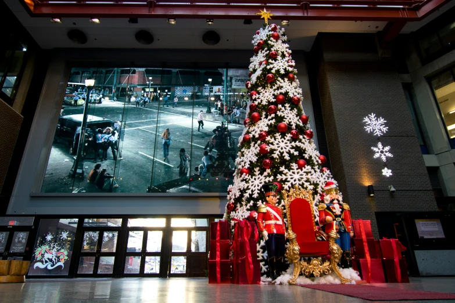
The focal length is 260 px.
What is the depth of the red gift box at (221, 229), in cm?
392.6
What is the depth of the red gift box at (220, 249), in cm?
375.8
